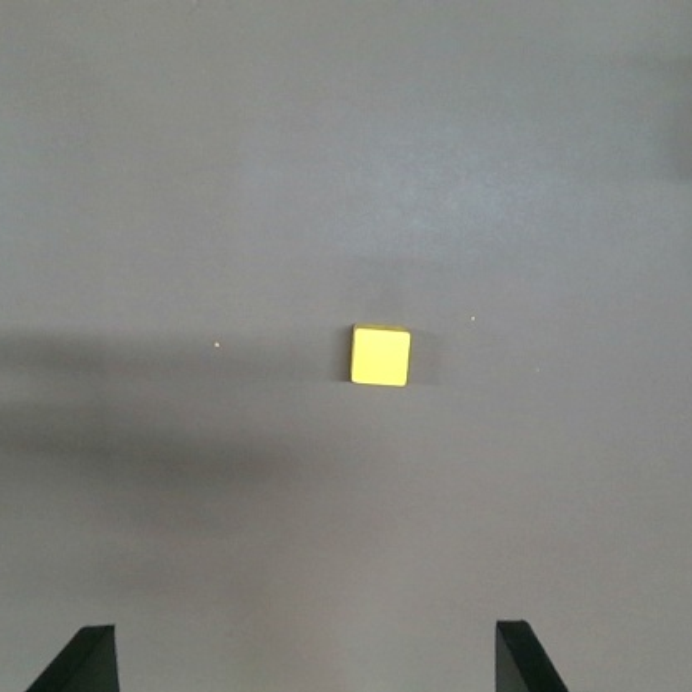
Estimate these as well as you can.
true width of the yellow block located at column 380, row 349 = 5.1 cm
